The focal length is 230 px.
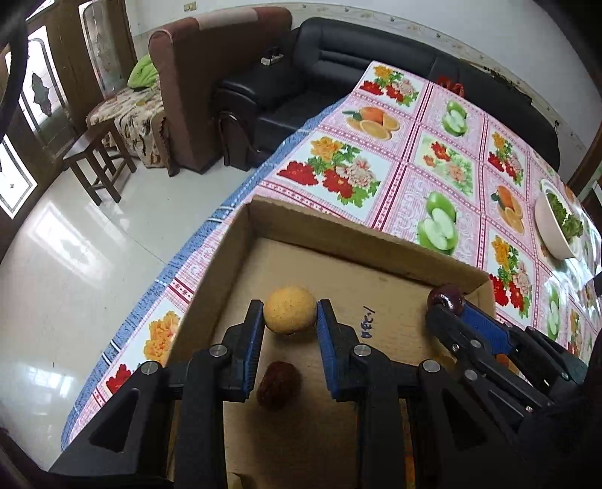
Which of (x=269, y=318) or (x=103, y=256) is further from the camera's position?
(x=103, y=256)

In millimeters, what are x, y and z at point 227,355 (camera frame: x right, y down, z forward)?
(-22, 39, 75)

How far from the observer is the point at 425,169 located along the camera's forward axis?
23.5 cm

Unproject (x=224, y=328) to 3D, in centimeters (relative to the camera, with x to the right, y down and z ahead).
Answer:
(-4.3, 5.3, 14.2)

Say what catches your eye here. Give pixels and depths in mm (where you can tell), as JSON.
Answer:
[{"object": "black sofa", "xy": [339, 72], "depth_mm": 987}, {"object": "wooden stool", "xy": [98, 158]}, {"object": "dark wrinkled red fruit", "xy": [277, 383], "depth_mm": 111}, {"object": "small tan round fruit", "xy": [290, 309], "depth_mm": 107}, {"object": "brown armchair", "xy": [207, 86], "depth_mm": 906}, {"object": "open cardboard box", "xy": [361, 241], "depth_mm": 152}]

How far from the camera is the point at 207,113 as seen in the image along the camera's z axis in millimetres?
1027

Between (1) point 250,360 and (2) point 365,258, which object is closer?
(1) point 250,360

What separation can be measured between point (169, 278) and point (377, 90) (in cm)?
39.1

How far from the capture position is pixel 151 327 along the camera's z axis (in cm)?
14.2

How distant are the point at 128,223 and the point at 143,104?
85.9cm

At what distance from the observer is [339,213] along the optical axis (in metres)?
0.198

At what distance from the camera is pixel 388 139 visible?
256 mm

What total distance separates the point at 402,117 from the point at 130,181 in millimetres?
1683

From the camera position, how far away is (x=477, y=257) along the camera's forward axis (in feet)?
0.602

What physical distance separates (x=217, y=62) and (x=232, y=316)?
4.023 ft

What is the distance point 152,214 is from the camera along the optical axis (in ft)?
3.855

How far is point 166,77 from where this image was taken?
73.8 cm

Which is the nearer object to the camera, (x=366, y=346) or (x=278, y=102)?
(x=366, y=346)
